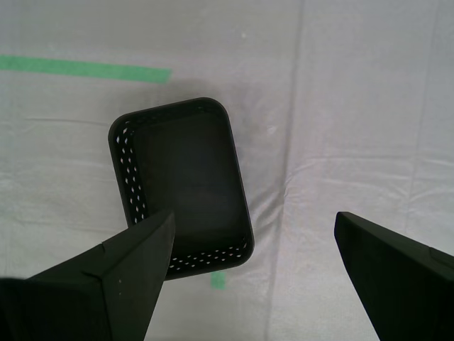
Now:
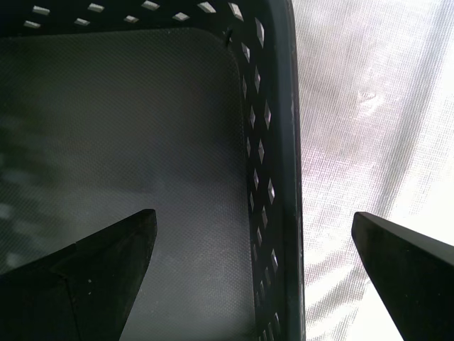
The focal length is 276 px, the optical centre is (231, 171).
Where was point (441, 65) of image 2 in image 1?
[296, 111]
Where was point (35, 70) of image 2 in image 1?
[157, 134]
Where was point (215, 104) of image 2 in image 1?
[216, 137]
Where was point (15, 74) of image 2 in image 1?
[151, 136]
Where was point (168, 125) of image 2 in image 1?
[201, 146]
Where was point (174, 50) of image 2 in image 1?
[200, 121]
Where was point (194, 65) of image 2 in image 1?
[208, 125]
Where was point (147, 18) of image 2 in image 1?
[192, 113]
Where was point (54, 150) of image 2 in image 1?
[164, 159]
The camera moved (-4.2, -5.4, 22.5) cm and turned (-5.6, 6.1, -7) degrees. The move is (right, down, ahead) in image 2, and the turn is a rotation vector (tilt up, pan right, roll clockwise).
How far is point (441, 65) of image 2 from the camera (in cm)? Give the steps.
Match in image 1: (296, 111)
Lens distortion: small
Corrected for the turn = (296, 111) rotated by (5.6, -6.1, 7) degrees = (275, 90)
Disparity in x = 275 - 441 = -166 px
Pixels from centre = 275 - 231 = 44 px
Depth = (focal length × move right - pixels from centre × move ahead) / disparity = (276 × (-4.2) - 44 × 22.5) / (-166) = (-1159.2 - 990) / (-166) = -2149.2 / (-166) = 12.9 cm
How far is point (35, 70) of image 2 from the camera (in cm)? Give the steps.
Match in image 1: (157, 134)
Lens distortion: small
Corrected for the turn = (157, 134) rotated by (5.6, -6.1, 7) degrees = (130, 93)
Disparity in x = 130 - 35 = 95 px
Pixels from centre = 130 - 231 = -101 px
Depth = (focal length × move right - pixels from centre × move ahead) / disparity = (276 × (-4.2) - (-101) × 22.5) / 95 = (-1159.2 - (-2272.5)) / 95 = 1113.3 / 95 = 11.7 cm
